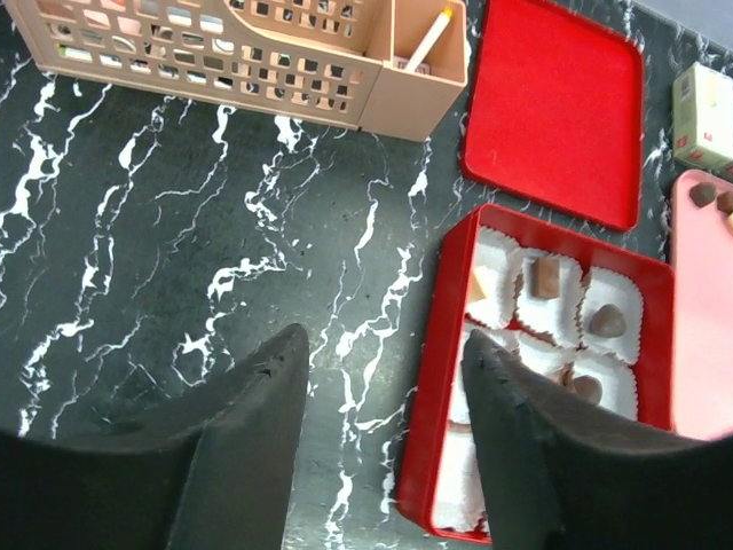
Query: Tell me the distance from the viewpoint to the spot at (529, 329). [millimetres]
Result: 423 millimetres or so.
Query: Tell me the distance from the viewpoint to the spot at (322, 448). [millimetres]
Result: 371 millimetres or so.
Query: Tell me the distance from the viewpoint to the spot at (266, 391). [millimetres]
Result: 103 millimetres or so.
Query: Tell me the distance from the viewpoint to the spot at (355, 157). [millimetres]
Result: 443 millimetres or so.
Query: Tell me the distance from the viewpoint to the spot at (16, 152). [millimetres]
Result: 373 millimetres or so.
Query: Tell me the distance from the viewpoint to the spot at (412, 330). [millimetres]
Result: 413 millimetres or so.
